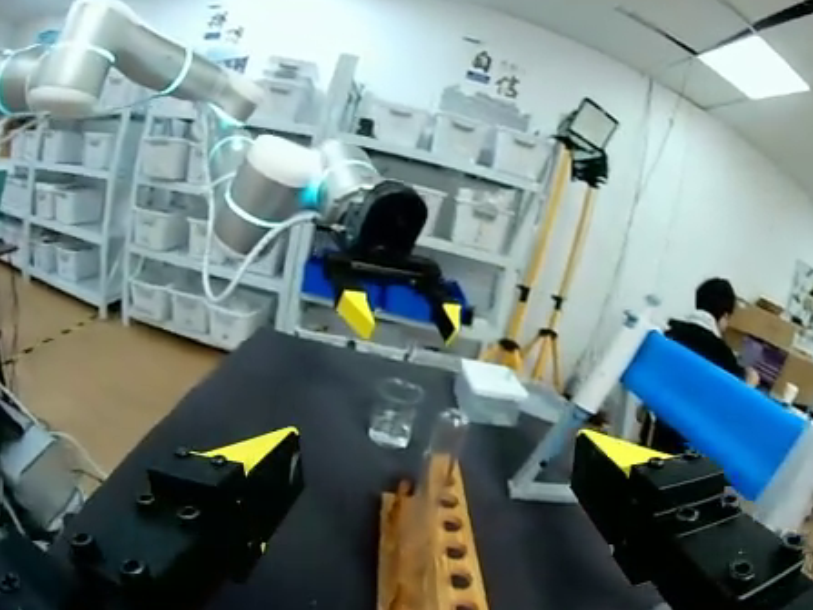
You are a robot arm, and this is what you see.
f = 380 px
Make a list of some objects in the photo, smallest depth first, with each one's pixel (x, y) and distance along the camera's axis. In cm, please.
- blue roll: [719, 416]; 23.8 cm
- white storage bin: [484, 392]; 62.6 cm
- white storage bin: [162, 159]; 164.0 cm
- white storage bin: [282, 99]; 174.8 cm
- white storage bin: [157, 230]; 175.9 cm
- white storage bin: [150, 301]; 183.5 cm
- white storage bin: [455, 137]; 183.8 cm
- white storage bin: [517, 153]; 183.9 cm
- white storage bin: [393, 122]; 184.5 cm
- white storage bin: [190, 310]; 187.0 cm
- white storage bin: [482, 219]; 188.3 cm
- white storage bin: [231, 323]; 188.4 cm
- yellow tripod: [506, 350]; 193.4 cm
- yellow tripod: [546, 339]; 214.7 cm

